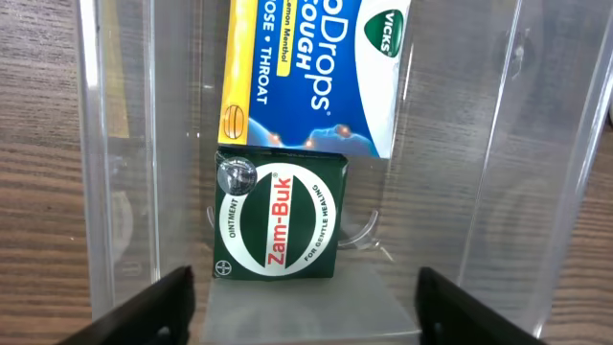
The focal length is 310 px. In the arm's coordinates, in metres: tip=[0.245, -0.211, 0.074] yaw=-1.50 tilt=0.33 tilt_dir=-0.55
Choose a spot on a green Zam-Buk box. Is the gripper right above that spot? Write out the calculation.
Green Zam-Buk box: at (280, 192)
Spot straight below the gripper: (282, 224)
Gap right in the image ≈ -0.001 m
Gap up in the image ≈ 0.015 m
Image right, in the arm's axes = (cos(yaw), sin(yaw)) = (cos(-1.50), sin(-1.50)) = (0.071, -0.997)
Image up, in the arm's axes = (-sin(yaw), cos(yaw)) = (0.997, 0.071)
Move = gap right × image right + gap up × image up = -0.001 × (0.071, -0.997) + 0.015 × (0.997, 0.071) = (0.015, 0.002) m
Goal = tip + move = (0.245, -0.211) + (0.015, 0.002) = (0.260, -0.209) m
Distance to move = √(0.015² + 0.002²) = 0.015 m
Lined up (within 0.02 m)? 0.015 < 0.02, so yes
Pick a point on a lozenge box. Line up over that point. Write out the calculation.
Lozenge box: at (316, 48)
Spot straight below the gripper: (282, 224)
Gap right in the image ≈ 0.013 m
Gap up in the image ≈ 0.077 m
Image right, in the arm's axes = (cos(yaw), sin(yaw)) = (cos(-1.50), sin(-1.50)) = (0.071, -0.997)
Image up, in the arm's axes = (-sin(yaw), cos(yaw)) = (0.997, 0.071)
Move = gap right × image right + gap up × image up = 0.013 × (0.071, -0.997) + 0.077 × (0.997, 0.071) = (0.078, -0.007) m
Goal = tip + move = (0.245, -0.211) + (0.078, -0.007) = (0.323, -0.218) m
Distance to move = √(0.078² + (-0.007)²) = 0.078 m
Lined up before moving (within 0.02 m)? 0.078 ≥ 0.02, so no
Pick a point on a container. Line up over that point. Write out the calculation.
Container: at (461, 207)
Spot straight below the gripper: (282, 224)
Gap right in the image ≈ 0.122 m
Gap up in the image ≈ -0.009 m, ignoring height (the point only appears above the landing spot because of the viewpoint)
Image right, in the arm's axes = (cos(yaw), sin(yaw)) = (cos(-1.50), sin(-1.50)) = (0.071, -0.997)
Image up, in the arm's axes = (-sin(yaw), cos(yaw)) = (0.997, 0.071)
Move = gap right × image right + gap up × image up = 0.122 × (0.071, -0.997) + (-0.009) × (0.997, 0.071) = (0.000, -0.122) m
Goal = tip + move = (0.245, -0.211) + (0.000, -0.122) = (0.245, -0.333) m
Distance to move = √(0.000² + (-0.122)²) = 0.122 m
Lined up before moving (within 0.02 m)? 0.122 ≥ 0.02, so no
